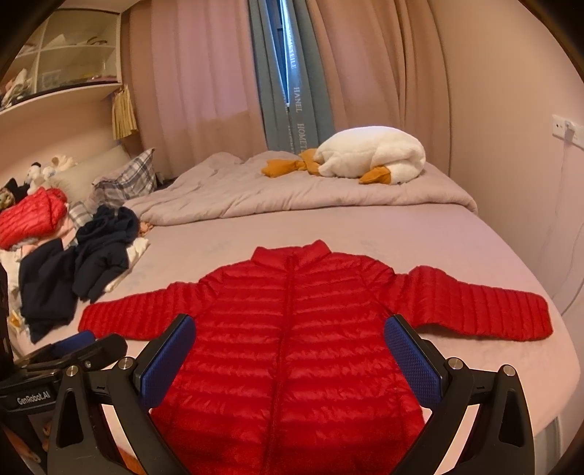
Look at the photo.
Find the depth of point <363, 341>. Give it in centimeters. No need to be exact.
32 cm.

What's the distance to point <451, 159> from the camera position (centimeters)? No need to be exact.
Its depth is about 120 cm.

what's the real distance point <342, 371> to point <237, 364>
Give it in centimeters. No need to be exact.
16 cm

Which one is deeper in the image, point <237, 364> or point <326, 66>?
Point <326, 66>, by depth.

